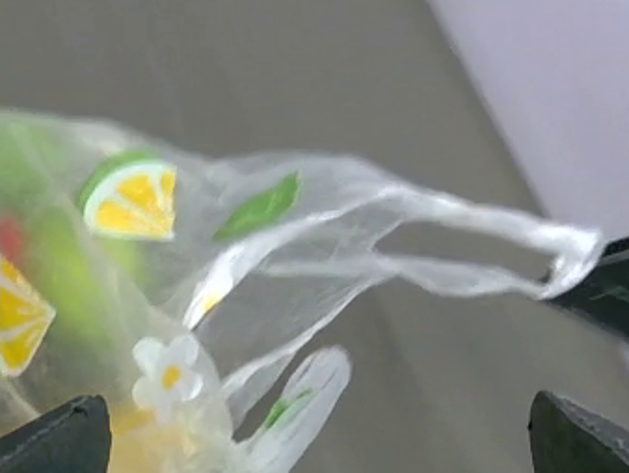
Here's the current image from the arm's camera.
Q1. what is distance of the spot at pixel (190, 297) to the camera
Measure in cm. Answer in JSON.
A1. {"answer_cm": 36.8}

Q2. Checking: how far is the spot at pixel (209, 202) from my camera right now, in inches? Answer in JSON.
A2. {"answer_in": 16.3}

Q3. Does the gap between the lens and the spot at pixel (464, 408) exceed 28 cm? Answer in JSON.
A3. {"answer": true}

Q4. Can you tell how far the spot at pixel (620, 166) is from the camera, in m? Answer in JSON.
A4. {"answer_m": 0.849}

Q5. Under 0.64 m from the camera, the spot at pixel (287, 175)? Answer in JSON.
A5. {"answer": true}

